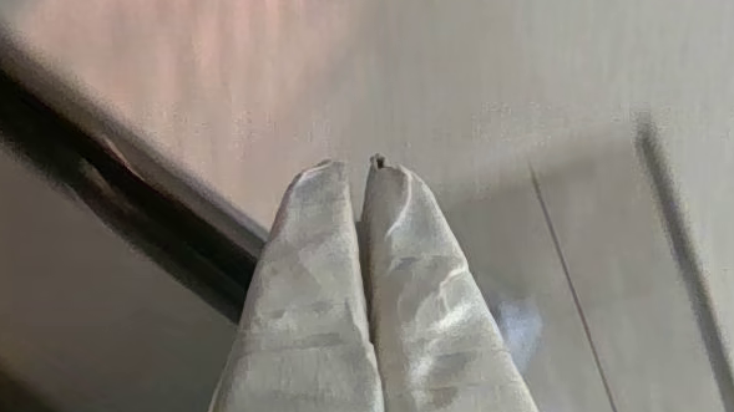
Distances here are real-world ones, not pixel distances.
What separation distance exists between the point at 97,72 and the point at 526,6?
216 mm

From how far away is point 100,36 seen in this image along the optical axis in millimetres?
404

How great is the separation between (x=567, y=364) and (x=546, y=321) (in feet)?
0.08

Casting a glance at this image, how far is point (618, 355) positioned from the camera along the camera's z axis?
1.382ft

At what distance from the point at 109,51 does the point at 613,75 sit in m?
0.25

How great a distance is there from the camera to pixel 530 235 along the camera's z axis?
16.26 inches

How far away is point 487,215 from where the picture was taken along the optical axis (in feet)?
1.35

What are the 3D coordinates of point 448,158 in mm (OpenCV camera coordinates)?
(38, -23, 406)

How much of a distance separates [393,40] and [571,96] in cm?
8.9

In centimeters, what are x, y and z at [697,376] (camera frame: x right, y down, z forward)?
(16.3, 8.6, 42.1)

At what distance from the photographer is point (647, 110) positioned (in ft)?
1.32

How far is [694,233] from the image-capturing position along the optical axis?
0.41 meters

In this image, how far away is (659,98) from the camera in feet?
1.31

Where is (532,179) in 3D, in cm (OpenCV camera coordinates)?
(7.9, -1.2, 40.7)

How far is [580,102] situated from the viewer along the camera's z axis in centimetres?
40.1

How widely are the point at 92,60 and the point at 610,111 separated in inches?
10.17

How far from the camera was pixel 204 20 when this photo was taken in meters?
0.40

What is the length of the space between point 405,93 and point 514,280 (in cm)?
10.9
